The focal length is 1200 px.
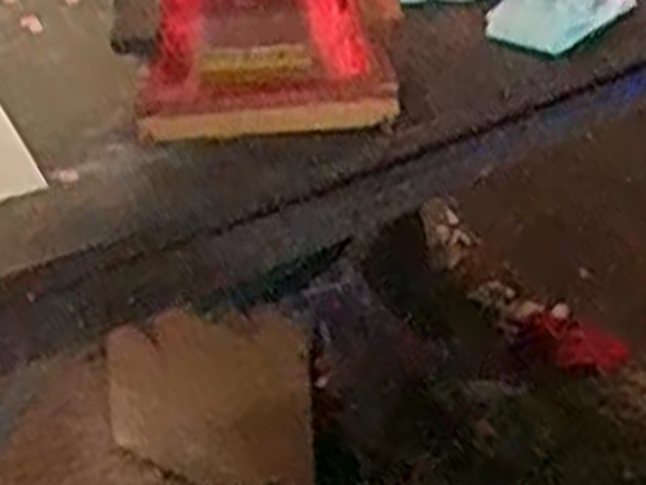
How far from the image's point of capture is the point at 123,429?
204.8cm

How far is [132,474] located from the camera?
205.7 cm

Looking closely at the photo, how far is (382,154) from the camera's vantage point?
3.360ft

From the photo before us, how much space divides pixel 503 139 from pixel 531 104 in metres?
0.046

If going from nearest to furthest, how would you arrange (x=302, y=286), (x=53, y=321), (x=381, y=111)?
1. (x=53, y=321)
2. (x=381, y=111)
3. (x=302, y=286)

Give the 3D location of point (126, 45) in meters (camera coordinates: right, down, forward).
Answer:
(-0.179, -0.179, 1.084)

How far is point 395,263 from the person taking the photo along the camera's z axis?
1875mm

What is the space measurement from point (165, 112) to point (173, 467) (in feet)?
3.935

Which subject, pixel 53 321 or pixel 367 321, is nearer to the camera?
pixel 53 321

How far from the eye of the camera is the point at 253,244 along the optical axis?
969 millimetres

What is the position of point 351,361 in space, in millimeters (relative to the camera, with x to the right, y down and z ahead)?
(45, 188, 1899)

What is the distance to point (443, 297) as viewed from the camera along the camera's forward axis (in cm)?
193.5

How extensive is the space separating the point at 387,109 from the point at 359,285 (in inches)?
34.47

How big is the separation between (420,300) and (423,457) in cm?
24.7

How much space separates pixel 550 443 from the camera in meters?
1.885

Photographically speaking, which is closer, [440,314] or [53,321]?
[53,321]

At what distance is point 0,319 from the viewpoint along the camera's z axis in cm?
87.5

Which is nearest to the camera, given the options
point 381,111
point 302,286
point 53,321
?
point 53,321

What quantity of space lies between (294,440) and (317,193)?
1053mm

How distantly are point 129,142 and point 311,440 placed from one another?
103.6cm

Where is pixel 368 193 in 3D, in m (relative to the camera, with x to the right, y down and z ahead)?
(0.040, -0.043, 1.042)

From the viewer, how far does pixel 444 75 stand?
112.1 centimetres

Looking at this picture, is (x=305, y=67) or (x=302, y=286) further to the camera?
(x=302, y=286)
